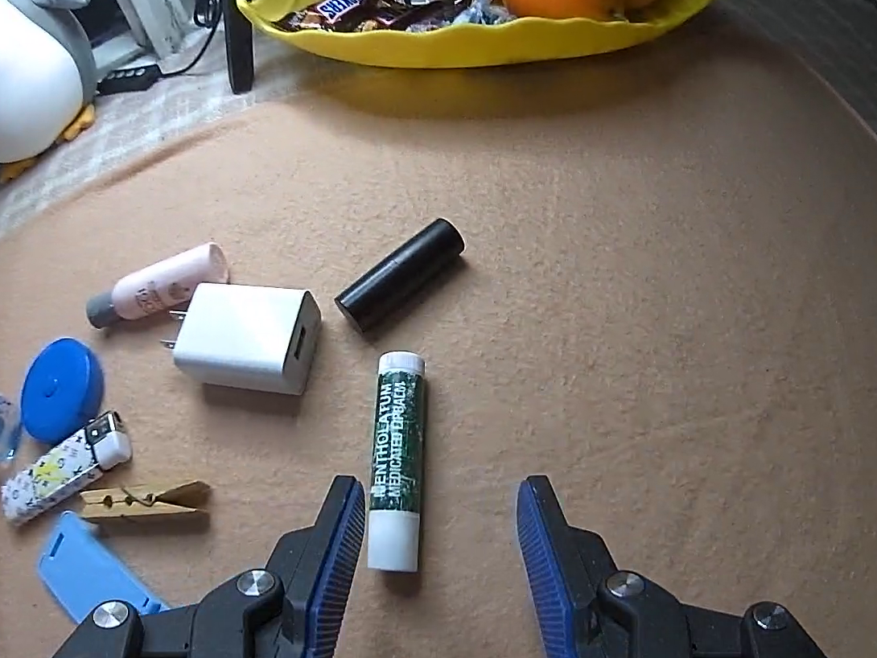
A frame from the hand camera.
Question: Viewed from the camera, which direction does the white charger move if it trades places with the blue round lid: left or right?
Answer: left

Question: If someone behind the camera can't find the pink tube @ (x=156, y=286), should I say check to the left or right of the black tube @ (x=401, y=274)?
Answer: left

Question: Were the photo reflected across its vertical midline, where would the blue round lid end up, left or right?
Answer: right

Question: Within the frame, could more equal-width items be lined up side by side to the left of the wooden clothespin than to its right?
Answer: no

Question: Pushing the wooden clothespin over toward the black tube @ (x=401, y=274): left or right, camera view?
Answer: right

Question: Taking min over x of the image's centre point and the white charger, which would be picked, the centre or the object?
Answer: the object

